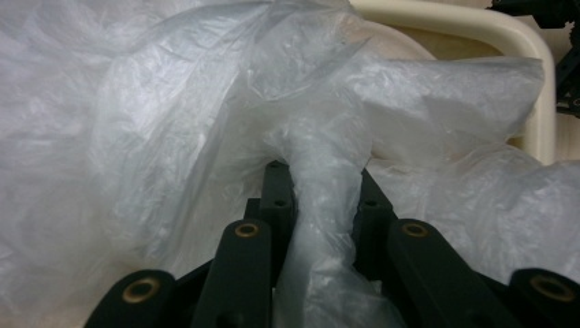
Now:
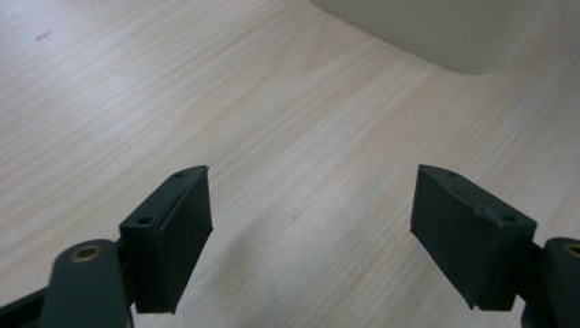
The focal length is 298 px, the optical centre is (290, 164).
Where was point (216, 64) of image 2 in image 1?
out of view
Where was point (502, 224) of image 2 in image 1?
on the gripper
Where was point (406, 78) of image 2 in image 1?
out of view
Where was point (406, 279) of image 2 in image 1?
out of view
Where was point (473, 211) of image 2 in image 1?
on the gripper
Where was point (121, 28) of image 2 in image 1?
out of view
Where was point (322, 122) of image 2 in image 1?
out of view
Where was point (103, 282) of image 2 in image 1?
on the gripper
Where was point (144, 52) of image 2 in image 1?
out of view
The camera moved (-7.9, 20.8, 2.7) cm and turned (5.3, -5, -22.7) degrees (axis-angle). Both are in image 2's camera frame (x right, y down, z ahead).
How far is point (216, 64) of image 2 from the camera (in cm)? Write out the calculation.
In image 1: out of view, so can't triangulate
Depth by eye ≈ 17.6 cm
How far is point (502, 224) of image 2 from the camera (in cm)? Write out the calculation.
In image 1: it moves with the camera, so can't triangulate
Depth by eye ≈ 6.4 cm
